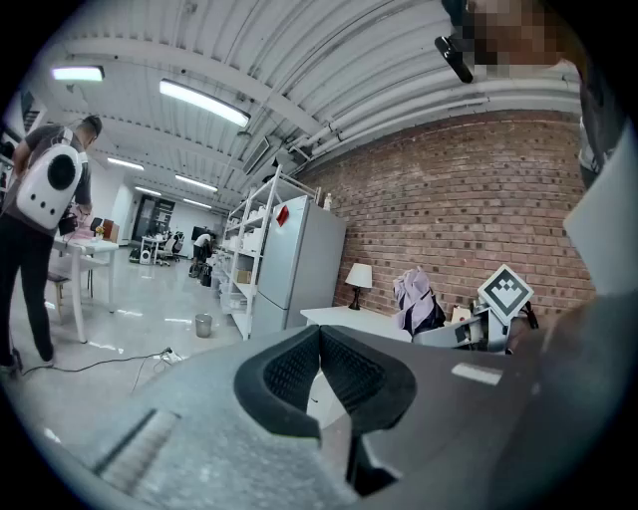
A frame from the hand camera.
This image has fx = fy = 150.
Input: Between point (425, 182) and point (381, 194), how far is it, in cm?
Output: 39.4 cm.
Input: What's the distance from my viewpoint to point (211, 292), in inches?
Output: 105.8 in.
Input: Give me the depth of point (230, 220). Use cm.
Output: 348.7 cm.
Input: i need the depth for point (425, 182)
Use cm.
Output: 99.5 cm.
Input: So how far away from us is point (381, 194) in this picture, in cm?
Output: 127.2 cm.
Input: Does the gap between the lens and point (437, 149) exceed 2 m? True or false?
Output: False.
